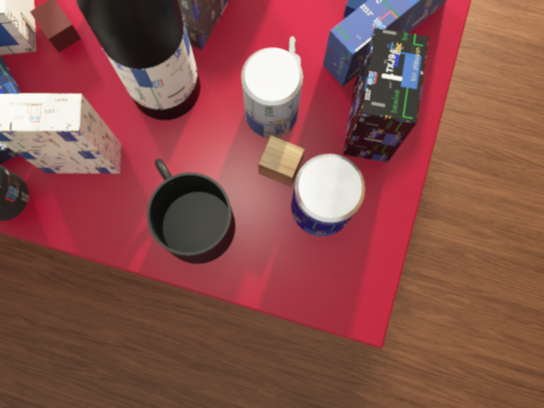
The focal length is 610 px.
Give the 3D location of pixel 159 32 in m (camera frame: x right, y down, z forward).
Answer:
(-0.104, -0.158, 0.561)

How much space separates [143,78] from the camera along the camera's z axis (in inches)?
25.03

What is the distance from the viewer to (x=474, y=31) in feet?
5.202

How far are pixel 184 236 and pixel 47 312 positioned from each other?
2.789ft

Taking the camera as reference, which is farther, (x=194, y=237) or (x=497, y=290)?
(x=497, y=290)

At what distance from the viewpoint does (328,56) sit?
29.34 inches

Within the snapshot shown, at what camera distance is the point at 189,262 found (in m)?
0.714

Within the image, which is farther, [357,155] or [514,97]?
[514,97]

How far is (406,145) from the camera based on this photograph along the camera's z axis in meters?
0.761

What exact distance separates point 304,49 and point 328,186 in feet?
0.771

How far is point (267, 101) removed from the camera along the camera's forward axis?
64.3 cm

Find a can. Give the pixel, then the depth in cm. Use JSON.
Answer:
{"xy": [326, 195], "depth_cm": 63.5}

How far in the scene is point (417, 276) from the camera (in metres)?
1.458

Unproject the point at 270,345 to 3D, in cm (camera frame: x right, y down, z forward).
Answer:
(-0.3, 33.2, 142.4)

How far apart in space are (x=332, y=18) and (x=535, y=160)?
0.936m

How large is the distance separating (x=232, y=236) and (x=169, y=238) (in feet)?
0.255

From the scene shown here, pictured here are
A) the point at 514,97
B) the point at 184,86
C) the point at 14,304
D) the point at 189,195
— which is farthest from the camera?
the point at 514,97

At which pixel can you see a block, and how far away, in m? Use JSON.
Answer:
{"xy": [280, 161], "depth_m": 0.708}

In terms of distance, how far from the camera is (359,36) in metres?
0.689

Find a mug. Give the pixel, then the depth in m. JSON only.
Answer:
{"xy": [190, 216], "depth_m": 0.737}
